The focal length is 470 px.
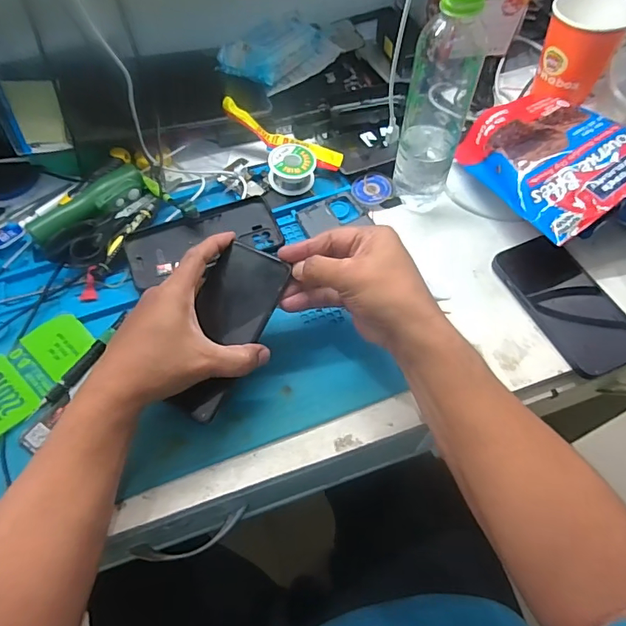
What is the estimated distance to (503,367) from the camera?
44.0 centimetres

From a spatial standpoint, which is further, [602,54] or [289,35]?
[289,35]

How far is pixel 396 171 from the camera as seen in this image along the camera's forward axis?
1.709 feet

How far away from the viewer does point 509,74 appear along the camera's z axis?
65.3 centimetres

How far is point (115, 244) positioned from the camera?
491 millimetres

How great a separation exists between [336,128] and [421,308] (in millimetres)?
338

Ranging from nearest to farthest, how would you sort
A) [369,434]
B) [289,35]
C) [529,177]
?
[369,434] < [529,177] < [289,35]

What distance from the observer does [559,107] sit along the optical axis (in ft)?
1.76

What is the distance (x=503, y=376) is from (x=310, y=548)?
0.71 meters

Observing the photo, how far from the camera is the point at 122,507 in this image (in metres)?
0.38

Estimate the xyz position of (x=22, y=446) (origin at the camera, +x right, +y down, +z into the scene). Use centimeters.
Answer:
(-25.8, 11.8, 40.6)

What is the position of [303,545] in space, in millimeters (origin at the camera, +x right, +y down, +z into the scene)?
(-21, 482, 970)

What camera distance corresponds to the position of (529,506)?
1.033 ft

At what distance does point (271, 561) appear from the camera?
93.5 centimetres

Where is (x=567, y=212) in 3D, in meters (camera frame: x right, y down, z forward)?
(0.250, -0.099, 0.468)

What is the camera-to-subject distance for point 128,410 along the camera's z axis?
0.35 meters

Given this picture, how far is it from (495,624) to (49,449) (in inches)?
17.23

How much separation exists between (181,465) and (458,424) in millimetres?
235

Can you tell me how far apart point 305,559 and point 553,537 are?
0.77 meters

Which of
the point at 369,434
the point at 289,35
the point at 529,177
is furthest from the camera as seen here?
the point at 289,35

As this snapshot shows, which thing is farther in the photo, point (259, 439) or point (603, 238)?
point (603, 238)

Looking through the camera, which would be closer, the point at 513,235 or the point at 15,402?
the point at 15,402

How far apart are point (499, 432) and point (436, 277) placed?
0.21m
